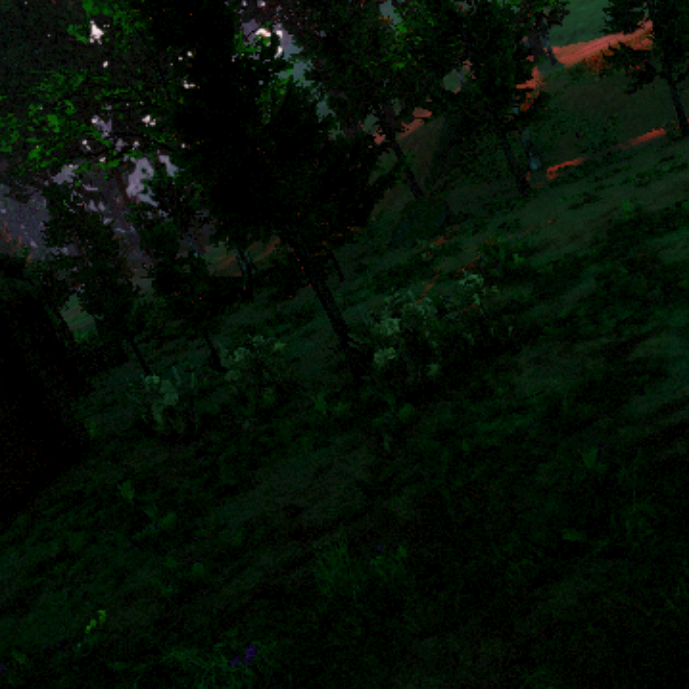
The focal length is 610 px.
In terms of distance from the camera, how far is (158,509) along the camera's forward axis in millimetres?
7146

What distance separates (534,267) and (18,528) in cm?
883

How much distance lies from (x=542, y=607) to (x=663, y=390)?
2.98 meters

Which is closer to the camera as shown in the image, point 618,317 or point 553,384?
point 553,384

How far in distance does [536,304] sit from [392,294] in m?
2.16

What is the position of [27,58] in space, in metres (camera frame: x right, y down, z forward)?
(-27.09, -24.91, 54.39)

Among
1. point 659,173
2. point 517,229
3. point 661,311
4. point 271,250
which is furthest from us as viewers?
point 271,250

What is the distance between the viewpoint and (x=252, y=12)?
5579 cm

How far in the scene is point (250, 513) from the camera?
21.4ft

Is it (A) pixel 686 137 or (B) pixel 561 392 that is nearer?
(B) pixel 561 392

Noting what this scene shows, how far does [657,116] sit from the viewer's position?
24454 millimetres

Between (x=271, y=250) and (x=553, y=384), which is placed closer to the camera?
(x=553, y=384)

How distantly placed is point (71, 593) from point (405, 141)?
127ft

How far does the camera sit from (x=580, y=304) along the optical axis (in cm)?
761

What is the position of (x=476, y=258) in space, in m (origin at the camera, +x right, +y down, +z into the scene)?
(3.09, -1.99, 13.72)

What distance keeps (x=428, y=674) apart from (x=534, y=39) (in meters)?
50.6

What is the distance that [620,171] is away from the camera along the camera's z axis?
16795 millimetres

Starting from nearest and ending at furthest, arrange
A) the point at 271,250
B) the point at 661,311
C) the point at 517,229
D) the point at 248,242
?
the point at 661,311 → the point at 248,242 → the point at 517,229 → the point at 271,250

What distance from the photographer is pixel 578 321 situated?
7266mm

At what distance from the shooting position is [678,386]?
4829 mm

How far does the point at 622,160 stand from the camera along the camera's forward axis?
61.2 feet

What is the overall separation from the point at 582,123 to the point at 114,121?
45.1 metres

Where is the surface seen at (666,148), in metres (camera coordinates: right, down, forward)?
(9.60, -5.80, 17.02)
